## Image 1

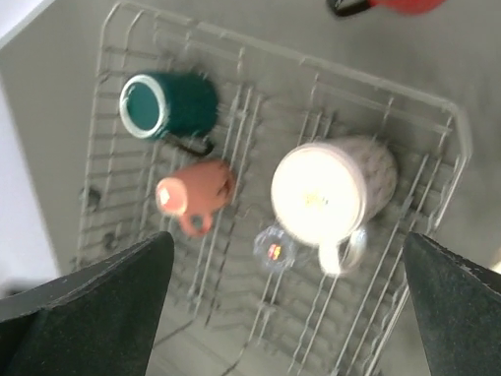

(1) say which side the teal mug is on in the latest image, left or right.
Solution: Left.
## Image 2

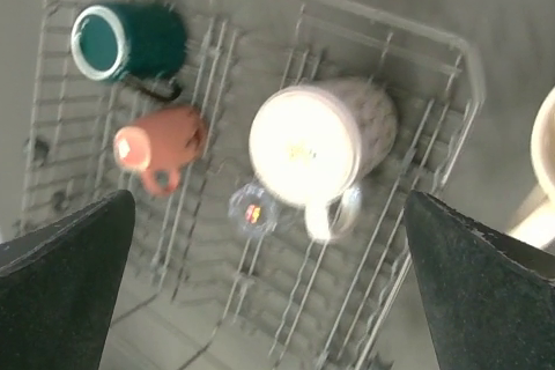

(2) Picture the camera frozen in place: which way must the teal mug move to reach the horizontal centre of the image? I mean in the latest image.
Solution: Right.
